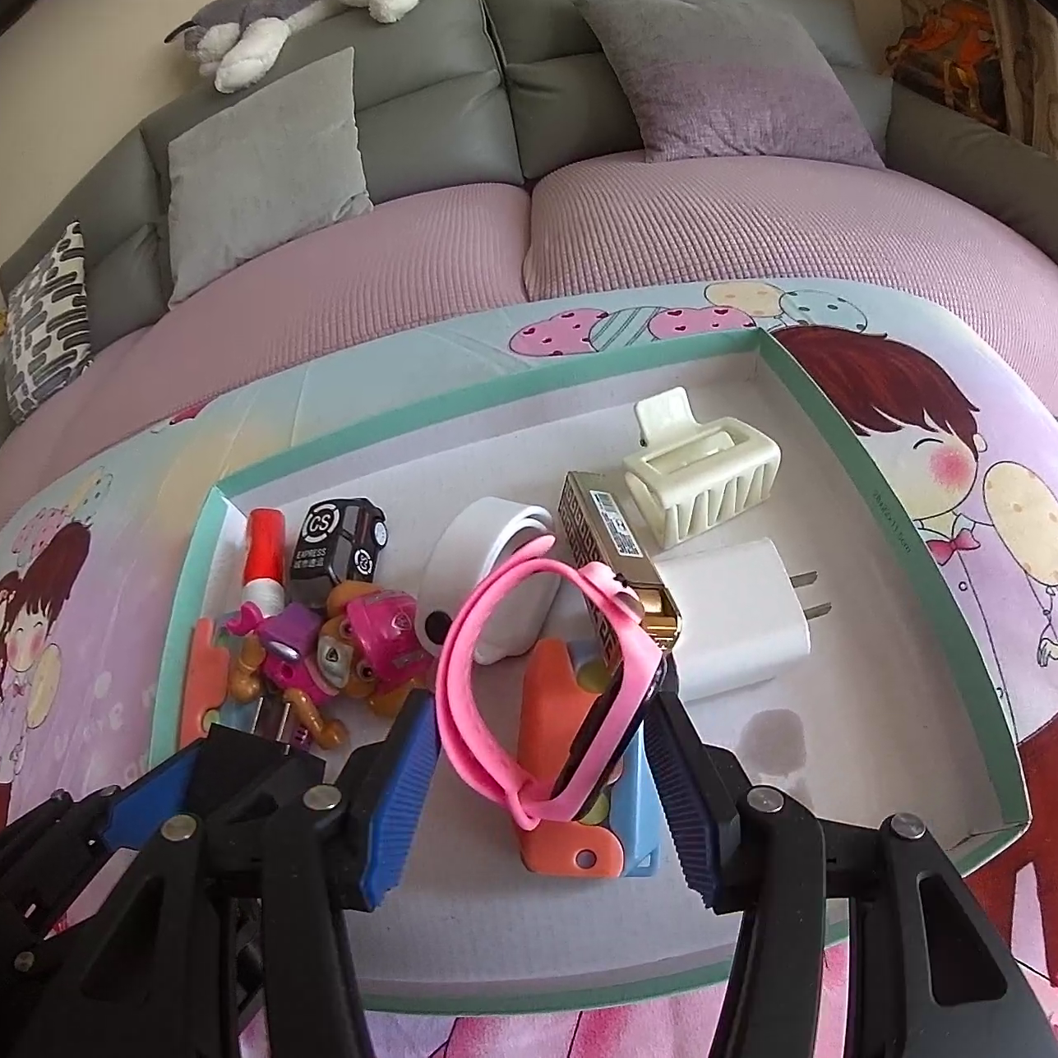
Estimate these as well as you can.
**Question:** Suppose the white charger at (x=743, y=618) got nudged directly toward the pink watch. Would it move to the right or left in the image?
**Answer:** Left

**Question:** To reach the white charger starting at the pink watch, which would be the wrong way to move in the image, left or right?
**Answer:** Left

